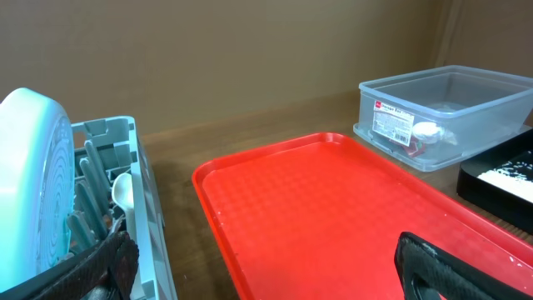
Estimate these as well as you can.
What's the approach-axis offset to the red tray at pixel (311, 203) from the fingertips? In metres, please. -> 0.23 metres
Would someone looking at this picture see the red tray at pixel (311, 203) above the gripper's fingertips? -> Yes
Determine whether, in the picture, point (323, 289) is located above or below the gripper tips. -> Below
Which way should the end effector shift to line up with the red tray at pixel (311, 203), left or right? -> Right
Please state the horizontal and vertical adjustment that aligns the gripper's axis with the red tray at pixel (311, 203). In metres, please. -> Right by 0.06 metres, down by 0.16 metres
